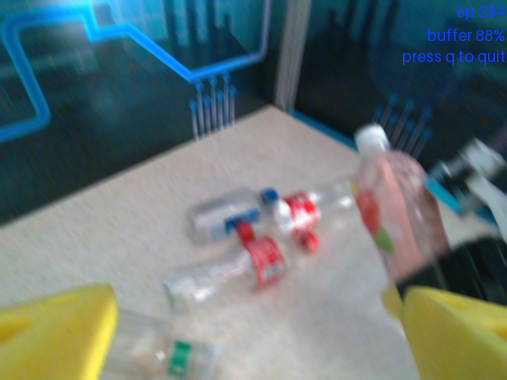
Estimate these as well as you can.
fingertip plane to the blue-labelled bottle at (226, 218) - 33.9 centimetres
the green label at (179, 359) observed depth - 33.5 centimetres
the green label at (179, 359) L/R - left
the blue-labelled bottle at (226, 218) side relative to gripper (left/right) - left
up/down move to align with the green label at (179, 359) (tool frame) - down by 24.6 centimetres
